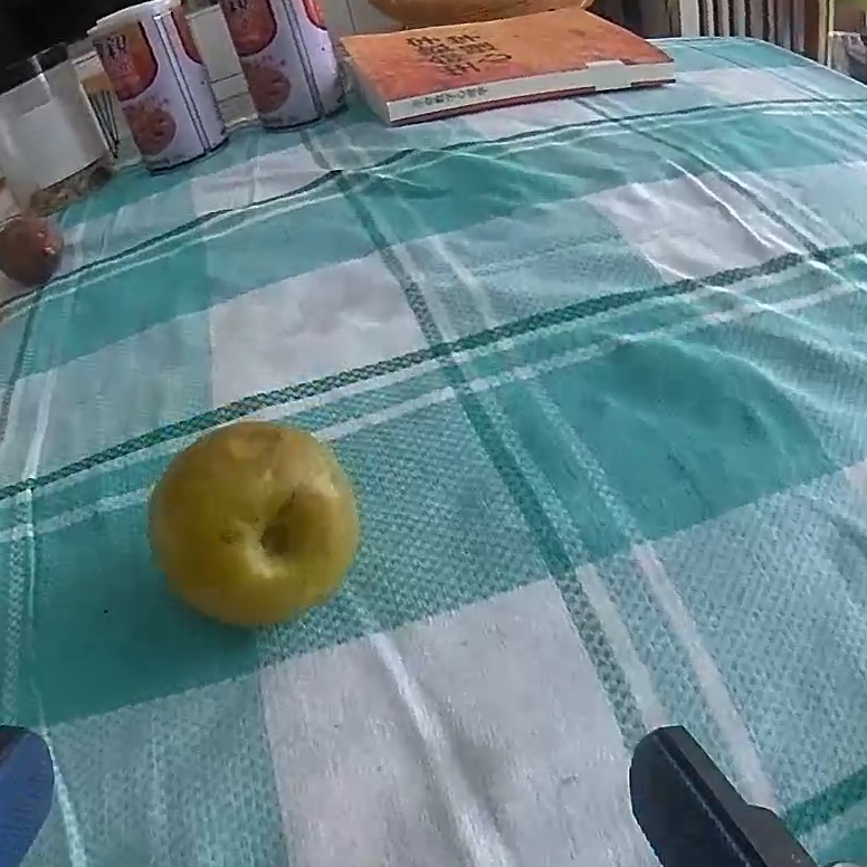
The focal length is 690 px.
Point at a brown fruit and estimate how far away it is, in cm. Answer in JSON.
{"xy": [27, 249], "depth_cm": 32.6}
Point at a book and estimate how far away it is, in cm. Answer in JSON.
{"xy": [502, 63], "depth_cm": 35.6}
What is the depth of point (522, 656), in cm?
15.2
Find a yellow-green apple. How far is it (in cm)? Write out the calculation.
Pixel: (253, 523)
Opposite edges: (161, 570), (347, 477)
Size in pixels = sqrt((347 - 161)**2 + (570 - 477)**2) = 208 px
Actual size ~ 4.8 cm
Depth = focal length * actual size / size in pixels = 690 * 4.8 / 208 = 15.9 cm
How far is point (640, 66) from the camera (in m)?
0.335
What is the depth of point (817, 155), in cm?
26.3
